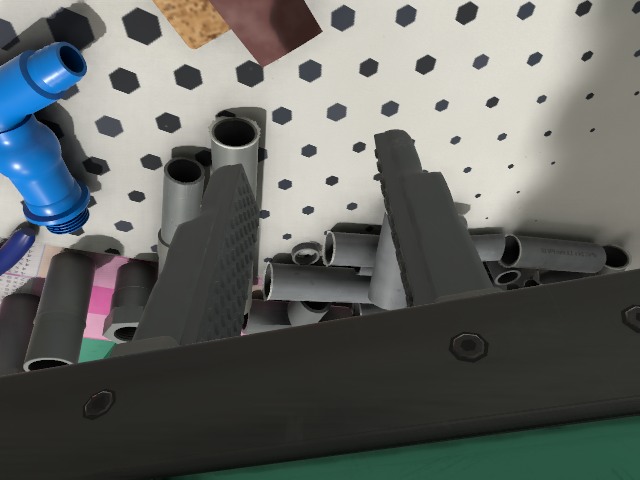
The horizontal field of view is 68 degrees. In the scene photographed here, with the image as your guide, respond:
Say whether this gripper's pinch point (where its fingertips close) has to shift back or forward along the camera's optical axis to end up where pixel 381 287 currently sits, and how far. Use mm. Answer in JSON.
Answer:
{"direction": "forward", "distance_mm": 152}

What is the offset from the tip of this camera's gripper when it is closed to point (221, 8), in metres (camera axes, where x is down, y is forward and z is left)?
(-0.061, 0.015, 0.033)

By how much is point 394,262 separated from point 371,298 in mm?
33

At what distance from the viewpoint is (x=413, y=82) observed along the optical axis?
0.239 m

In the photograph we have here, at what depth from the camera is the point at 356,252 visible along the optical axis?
0.313 metres

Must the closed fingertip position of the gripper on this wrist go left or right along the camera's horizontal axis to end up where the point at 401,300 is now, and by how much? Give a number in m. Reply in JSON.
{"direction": "right", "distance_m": 0.055}

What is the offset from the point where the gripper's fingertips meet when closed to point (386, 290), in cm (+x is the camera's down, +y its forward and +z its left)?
(5.3, 15.0, -4.5)

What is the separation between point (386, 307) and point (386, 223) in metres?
0.056

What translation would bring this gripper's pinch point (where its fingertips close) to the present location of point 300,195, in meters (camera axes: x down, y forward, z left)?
(-0.007, 0.140, 0.010)

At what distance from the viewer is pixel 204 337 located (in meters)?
0.094

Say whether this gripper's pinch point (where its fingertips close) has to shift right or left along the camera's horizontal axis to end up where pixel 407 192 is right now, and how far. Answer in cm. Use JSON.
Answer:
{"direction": "right", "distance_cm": 2.3}

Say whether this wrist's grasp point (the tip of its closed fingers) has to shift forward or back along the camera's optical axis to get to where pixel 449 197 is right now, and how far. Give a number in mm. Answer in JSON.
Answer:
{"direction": "back", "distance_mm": 44}

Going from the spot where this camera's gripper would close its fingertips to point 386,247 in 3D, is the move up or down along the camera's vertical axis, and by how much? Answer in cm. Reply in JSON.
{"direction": "down", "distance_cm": 2.5}

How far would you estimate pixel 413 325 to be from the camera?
0.209ft

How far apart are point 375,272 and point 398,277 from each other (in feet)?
0.053

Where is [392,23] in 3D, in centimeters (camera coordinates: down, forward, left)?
(-9.8, 21.3, -3.3)

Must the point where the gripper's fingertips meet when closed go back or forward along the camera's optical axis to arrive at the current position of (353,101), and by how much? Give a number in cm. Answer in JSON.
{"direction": "forward", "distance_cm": 9.1}

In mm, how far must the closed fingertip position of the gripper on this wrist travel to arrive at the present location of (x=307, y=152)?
117

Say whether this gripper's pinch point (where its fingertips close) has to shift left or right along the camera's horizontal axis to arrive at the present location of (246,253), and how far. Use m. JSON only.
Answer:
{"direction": "left", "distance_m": 0.019}

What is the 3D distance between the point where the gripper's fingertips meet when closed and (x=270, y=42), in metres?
0.064
